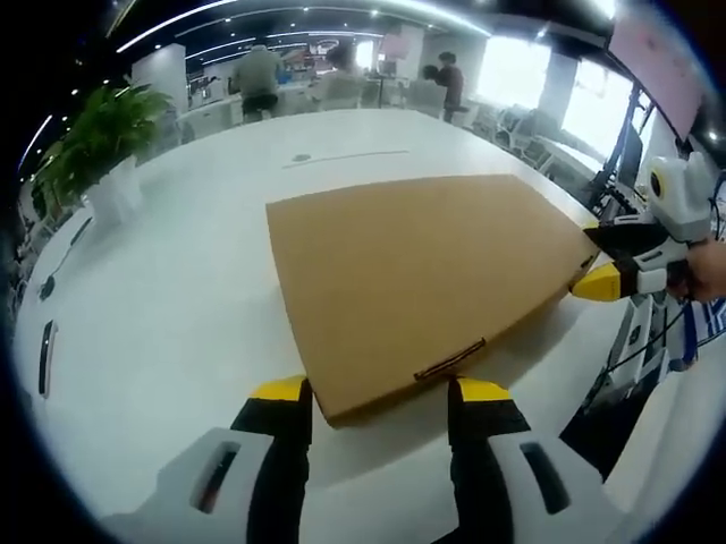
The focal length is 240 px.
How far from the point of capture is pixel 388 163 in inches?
17.58

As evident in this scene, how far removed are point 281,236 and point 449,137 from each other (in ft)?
2.451

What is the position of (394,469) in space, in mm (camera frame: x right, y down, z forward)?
(14, 139, 129)

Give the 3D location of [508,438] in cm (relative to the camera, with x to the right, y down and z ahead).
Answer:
(4.3, 5.3, 5.5)

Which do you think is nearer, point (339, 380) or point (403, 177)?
point (339, 380)

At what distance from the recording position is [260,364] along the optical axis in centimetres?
17.4

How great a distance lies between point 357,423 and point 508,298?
0.135 metres

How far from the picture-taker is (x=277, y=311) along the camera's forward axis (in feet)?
0.691

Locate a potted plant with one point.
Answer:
(102,142)

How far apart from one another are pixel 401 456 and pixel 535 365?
156 millimetres

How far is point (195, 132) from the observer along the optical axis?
1.934 metres

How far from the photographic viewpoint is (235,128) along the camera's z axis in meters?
0.713

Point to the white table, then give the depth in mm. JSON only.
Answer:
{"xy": [183, 305], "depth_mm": 199}

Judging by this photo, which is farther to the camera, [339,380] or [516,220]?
[516,220]

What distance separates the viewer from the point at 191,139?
1979 mm

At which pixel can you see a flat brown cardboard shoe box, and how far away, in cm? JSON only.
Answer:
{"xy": [420, 278], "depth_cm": 13.0}

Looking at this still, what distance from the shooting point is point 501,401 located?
0.078 metres

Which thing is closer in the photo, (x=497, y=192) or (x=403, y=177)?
(x=497, y=192)

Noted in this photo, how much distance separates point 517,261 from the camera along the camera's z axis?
5.75 inches

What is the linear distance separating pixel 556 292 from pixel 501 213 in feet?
0.273
